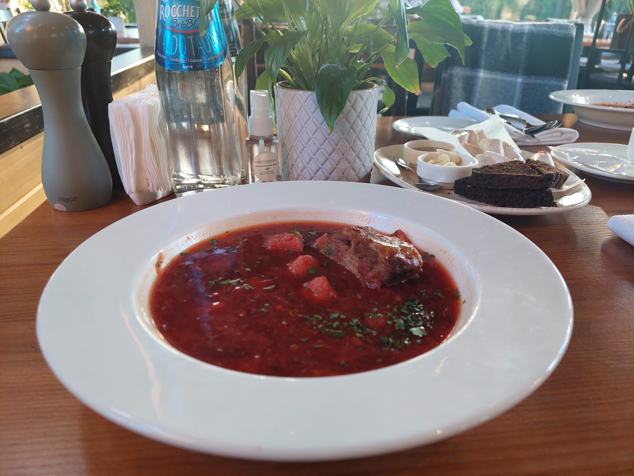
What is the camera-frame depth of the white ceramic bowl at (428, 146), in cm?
54.0
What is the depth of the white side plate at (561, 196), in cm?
52.4
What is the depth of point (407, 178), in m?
0.512
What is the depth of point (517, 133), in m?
0.761
